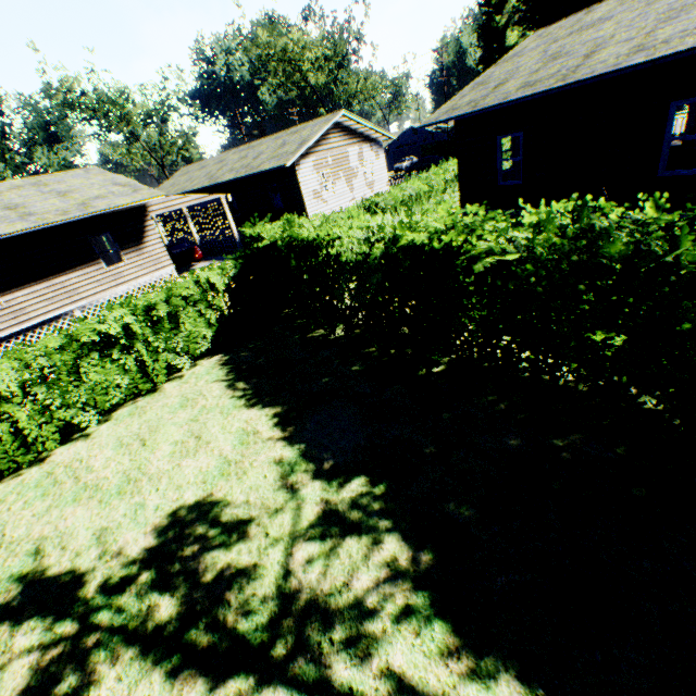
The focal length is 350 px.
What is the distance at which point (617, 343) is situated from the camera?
542 centimetres

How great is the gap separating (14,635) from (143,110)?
5812 cm

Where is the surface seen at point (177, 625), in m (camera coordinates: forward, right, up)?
(4.03, -1.97, -3.22)

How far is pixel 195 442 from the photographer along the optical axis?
6930mm

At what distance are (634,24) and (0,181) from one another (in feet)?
305

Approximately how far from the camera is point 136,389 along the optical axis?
9.00 metres

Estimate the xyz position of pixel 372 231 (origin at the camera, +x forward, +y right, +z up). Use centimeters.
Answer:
(636, 45, 214)

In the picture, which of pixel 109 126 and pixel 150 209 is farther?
pixel 109 126

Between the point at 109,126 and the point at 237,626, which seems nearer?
the point at 237,626

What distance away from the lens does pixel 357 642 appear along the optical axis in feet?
11.5

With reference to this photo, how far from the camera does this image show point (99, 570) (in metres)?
4.89

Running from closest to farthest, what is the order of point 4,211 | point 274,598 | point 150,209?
point 274,598 < point 4,211 < point 150,209

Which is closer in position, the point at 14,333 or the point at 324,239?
the point at 324,239

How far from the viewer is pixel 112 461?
698cm

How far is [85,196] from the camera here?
16297 millimetres

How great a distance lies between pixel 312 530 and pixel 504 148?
31.1 m

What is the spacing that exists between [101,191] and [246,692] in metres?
20.5

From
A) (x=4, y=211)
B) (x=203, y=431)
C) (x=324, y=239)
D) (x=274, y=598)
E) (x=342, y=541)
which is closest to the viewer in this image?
(x=274, y=598)

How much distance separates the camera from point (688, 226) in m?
3.41

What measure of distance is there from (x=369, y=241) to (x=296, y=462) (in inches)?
162

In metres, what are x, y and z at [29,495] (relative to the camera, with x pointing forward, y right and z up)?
(6.66, -6.08, -2.82)

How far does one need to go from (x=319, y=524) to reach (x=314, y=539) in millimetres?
212

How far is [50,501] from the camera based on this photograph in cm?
636
